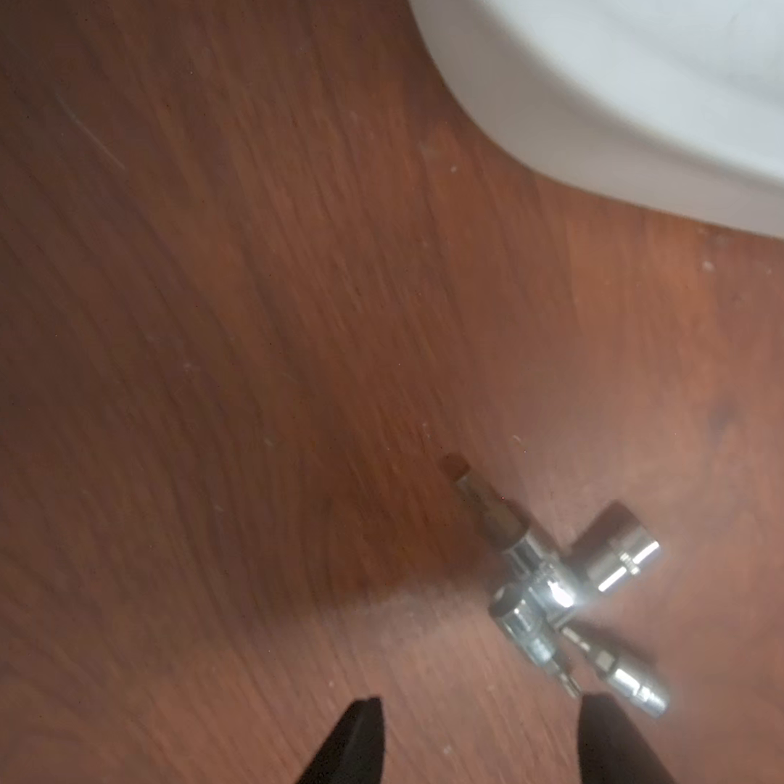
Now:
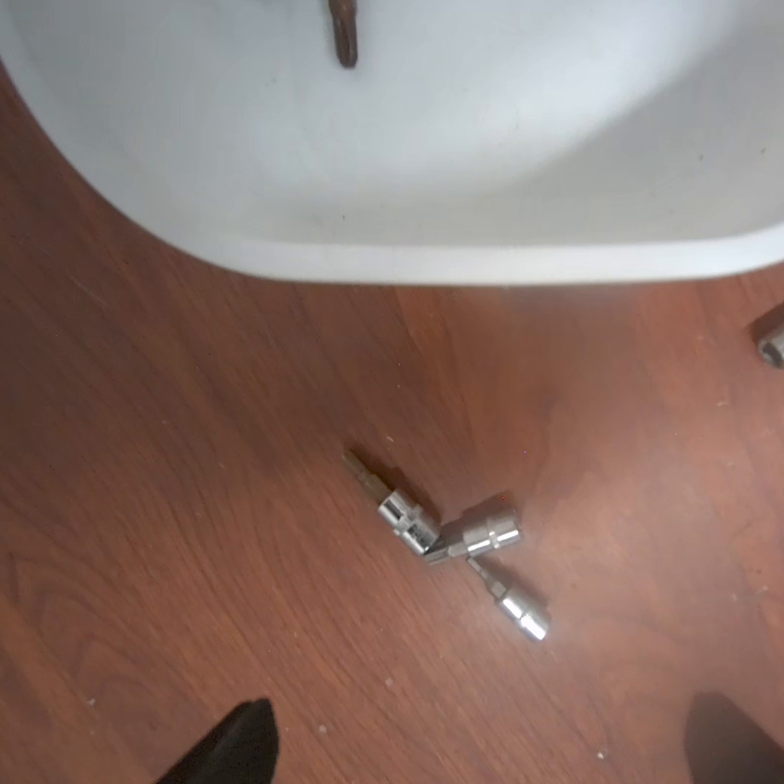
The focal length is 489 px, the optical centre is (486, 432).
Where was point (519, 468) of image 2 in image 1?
[669, 497]
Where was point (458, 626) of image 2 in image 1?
[550, 684]
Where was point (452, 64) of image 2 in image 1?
out of view
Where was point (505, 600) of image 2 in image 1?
[623, 659]
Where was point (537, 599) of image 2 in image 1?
[651, 657]
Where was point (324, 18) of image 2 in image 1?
out of view
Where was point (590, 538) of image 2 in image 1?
[728, 590]
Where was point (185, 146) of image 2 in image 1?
out of view
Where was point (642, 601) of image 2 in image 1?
[766, 667]
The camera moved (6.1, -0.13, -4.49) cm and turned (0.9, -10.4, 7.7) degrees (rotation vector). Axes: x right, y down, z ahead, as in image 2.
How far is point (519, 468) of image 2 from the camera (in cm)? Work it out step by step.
In image 1: (669, 497)
Lens distortion: small
Without the rotation = (669, 497) rotated by (-0.9, 10.4, -7.7) degrees = (788, 477)
Disparity in x = 788 - 519 = 269 px
Pixels from centre = 788 - 486 = 302 px
Depth = (focal length * move right - pixels from centre * move ahead) / disparity = (489 * 6.1 - 302 * (-4.49)) / 269 = (2982.9 - (-1355.98)) / 269 = 4338.88 / 269 = 16.1 cm
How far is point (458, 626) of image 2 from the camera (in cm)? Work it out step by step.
In image 1: (550, 684)
Lens distortion: small, but non-square pixels can throw off triangulation
Depth ≈ 17.5 cm
